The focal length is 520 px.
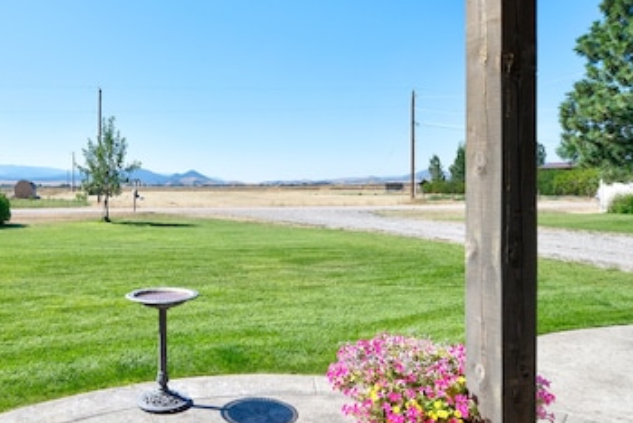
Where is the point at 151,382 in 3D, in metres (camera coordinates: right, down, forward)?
(-1.32, 1.35, 3.93)

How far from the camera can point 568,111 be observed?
23214mm

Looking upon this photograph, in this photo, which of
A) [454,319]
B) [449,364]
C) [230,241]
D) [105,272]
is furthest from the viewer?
[230,241]

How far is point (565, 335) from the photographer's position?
228 inches

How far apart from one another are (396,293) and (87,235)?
34.5ft

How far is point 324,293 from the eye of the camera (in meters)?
7.68

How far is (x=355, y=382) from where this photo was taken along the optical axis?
8.91 ft

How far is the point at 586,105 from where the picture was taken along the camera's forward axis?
73.0 feet

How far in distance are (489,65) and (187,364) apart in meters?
3.44

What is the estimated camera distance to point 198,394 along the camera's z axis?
144 inches

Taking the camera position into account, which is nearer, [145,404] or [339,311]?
[145,404]

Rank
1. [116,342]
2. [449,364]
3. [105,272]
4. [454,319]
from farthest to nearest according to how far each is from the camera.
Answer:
[105,272], [454,319], [116,342], [449,364]

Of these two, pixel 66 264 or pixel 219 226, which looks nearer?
pixel 66 264

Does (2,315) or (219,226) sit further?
(219,226)

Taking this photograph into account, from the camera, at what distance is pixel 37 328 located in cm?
525

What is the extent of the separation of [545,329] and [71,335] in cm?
511

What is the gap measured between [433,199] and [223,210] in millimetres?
21820

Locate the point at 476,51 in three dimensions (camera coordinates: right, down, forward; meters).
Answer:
(0.65, -0.68, 2.33)

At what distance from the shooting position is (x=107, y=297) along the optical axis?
22.6 feet

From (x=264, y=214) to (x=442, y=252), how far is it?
15310mm

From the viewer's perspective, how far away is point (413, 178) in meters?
43.0

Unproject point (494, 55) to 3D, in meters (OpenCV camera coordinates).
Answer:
(0.69, -0.63, 2.25)

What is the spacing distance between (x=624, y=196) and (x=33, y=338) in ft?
98.6
